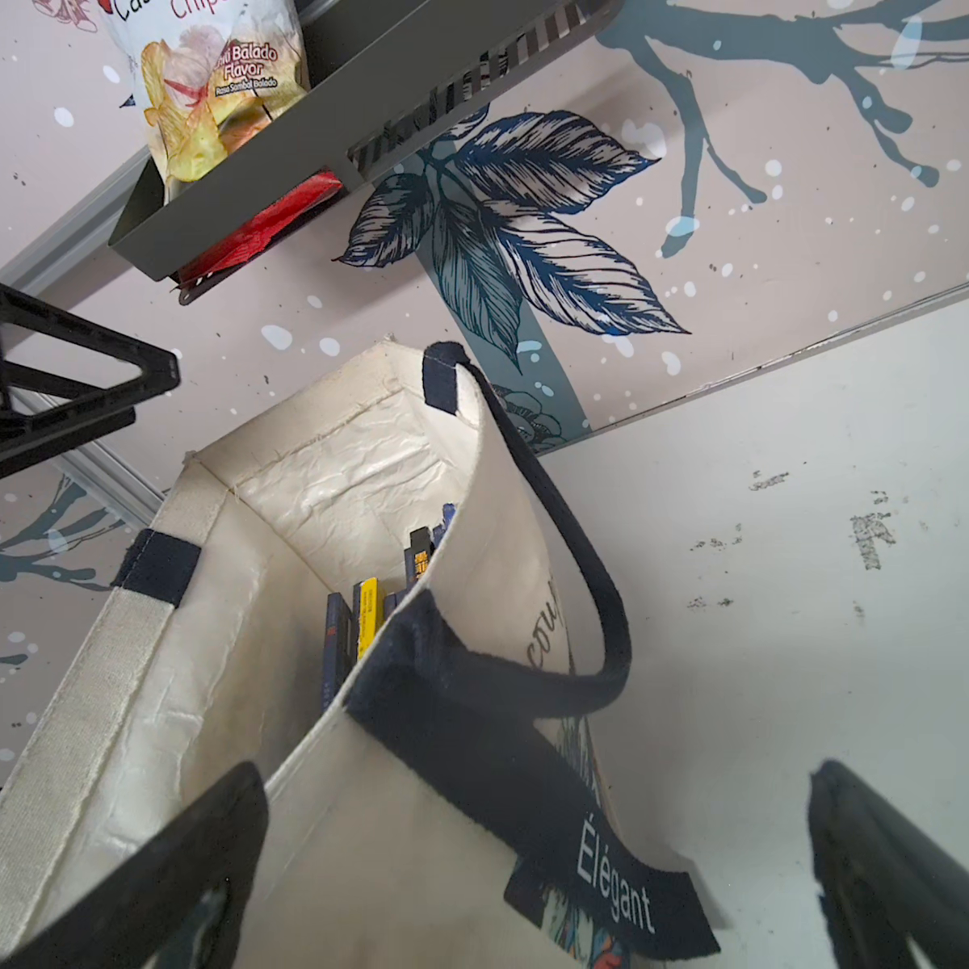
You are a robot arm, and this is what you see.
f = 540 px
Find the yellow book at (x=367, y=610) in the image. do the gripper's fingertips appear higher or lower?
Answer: lower
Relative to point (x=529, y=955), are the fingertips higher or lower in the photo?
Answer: higher
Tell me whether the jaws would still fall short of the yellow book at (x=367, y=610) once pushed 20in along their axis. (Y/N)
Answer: N
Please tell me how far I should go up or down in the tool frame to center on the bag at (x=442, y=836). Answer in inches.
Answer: 3.0in down
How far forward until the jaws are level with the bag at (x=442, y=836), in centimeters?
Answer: around 3.9cm
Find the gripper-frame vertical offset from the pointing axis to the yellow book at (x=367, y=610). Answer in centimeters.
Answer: 14.4cm down
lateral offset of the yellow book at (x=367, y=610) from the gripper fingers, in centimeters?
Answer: 11.5cm left
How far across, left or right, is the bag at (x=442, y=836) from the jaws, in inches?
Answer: 1.2in left
